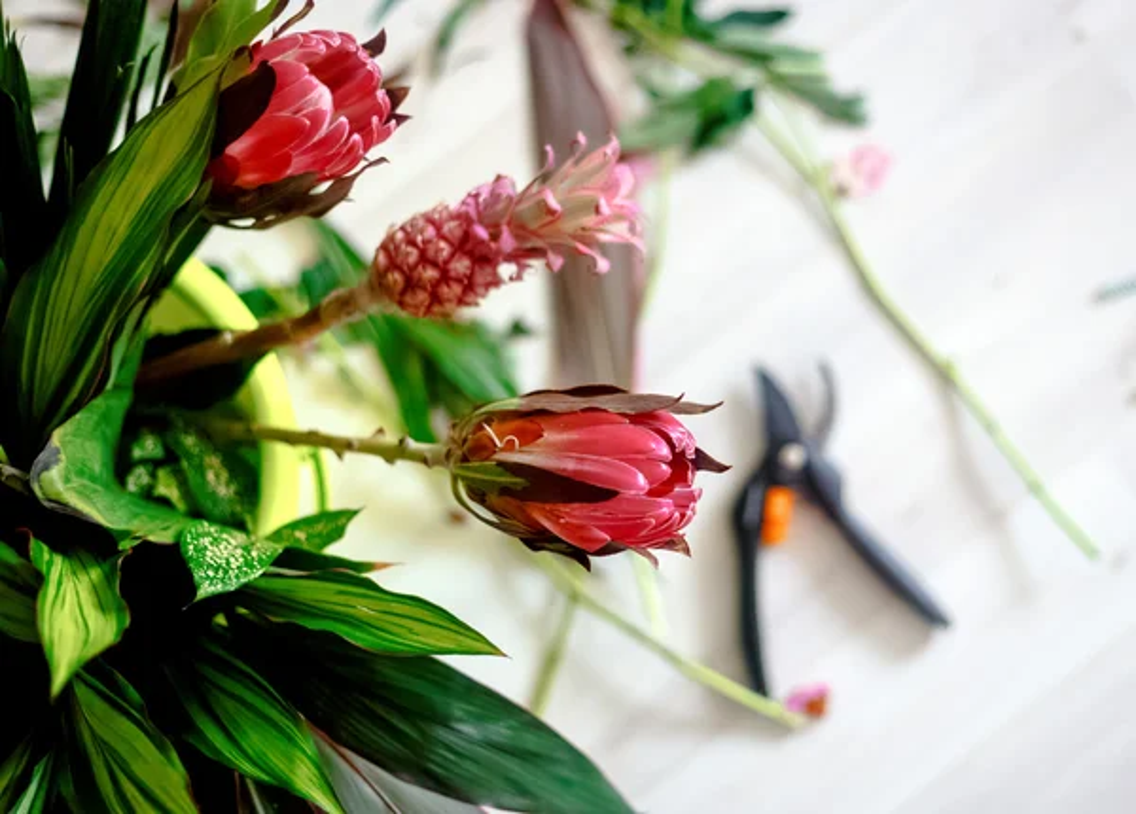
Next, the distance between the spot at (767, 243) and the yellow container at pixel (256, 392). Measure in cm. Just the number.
42.8
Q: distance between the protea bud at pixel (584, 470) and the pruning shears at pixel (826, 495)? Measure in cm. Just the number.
42.6
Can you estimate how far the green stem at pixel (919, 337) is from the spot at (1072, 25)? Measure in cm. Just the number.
24.6
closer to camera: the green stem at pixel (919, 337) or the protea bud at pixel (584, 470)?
protea bud
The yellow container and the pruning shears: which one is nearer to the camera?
yellow container
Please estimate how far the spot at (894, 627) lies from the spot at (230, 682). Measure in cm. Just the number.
48.9
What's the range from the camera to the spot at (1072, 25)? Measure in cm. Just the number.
105.9
